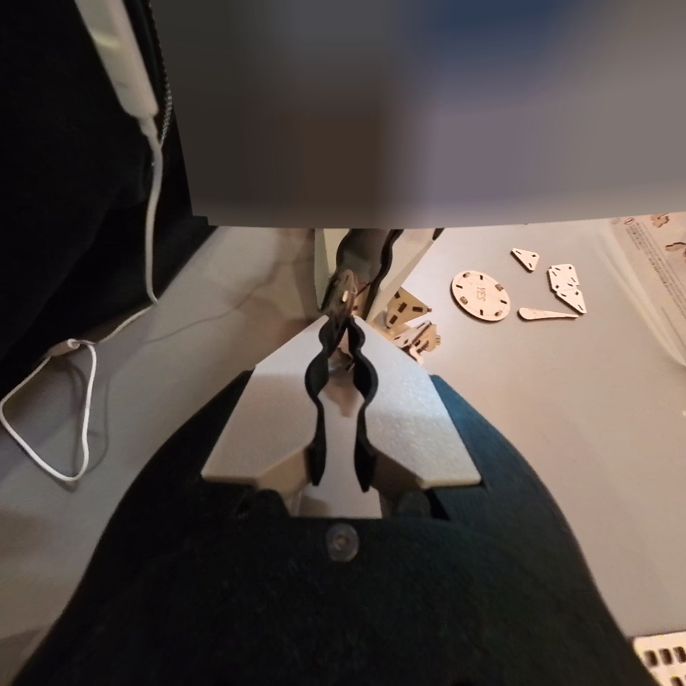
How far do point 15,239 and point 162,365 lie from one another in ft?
0.272

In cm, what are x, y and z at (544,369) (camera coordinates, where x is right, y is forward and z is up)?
(15.5, 22.1, -2.0)

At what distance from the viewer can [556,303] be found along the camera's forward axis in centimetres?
26.3

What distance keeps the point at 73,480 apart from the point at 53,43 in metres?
0.160

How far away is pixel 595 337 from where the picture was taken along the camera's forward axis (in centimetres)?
25.1

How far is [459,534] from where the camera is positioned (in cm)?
5.1

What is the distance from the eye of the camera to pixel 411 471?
0.065m

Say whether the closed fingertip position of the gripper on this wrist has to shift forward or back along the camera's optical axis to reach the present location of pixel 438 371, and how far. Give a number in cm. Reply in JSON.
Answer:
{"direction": "forward", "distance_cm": 4.9}

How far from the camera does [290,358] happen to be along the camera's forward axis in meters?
0.101

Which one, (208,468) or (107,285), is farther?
(107,285)

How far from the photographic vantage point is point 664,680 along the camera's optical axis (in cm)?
13.7

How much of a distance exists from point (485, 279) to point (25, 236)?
283mm

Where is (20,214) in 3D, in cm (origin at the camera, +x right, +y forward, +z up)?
(-10.7, 9.5, 4.2)

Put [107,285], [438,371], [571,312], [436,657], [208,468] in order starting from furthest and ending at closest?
1. [571,312]
2. [438,371]
3. [107,285]
4. [208,468]
5. [436,657]

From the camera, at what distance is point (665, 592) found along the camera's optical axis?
15.9 cm

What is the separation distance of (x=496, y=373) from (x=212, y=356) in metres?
0.195

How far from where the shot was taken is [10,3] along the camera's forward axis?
71mm

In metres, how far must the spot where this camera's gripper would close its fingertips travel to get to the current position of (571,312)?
0.233

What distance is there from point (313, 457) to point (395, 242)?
13.6cm

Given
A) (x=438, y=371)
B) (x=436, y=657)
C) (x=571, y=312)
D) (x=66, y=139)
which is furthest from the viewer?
(x=571, y=312)

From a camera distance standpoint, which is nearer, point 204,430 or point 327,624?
point 327,624

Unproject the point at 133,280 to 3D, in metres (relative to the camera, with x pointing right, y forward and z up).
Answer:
(-0.124, 0.171, 0.037)

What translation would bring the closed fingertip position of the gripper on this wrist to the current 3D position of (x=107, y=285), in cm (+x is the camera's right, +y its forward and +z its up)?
(-13.2, 0.9, 1.8)

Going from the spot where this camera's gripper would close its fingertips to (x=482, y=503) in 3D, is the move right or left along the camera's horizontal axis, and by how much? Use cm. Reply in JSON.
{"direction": "right", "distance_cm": 2.9}

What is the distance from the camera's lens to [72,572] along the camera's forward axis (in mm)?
117

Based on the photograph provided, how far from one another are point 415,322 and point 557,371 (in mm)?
118

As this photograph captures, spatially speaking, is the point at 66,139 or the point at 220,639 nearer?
the point at 220,639
